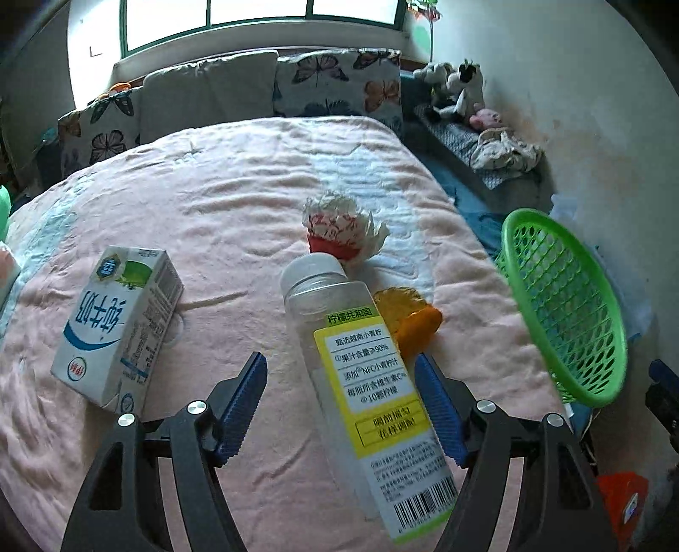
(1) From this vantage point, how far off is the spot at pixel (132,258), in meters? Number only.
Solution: 0.135
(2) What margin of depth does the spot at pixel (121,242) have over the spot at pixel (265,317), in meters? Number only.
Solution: 0.027
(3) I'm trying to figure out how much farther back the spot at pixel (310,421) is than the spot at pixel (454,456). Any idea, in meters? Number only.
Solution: 0.069
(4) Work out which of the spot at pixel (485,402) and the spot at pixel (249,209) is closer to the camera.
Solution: spot at pixel (485,402)
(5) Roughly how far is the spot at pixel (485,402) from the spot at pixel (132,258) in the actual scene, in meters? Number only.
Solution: 0.207
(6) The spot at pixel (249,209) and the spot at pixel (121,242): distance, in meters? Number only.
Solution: 0.146
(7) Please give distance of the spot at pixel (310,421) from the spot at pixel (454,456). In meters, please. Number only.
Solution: 0.090
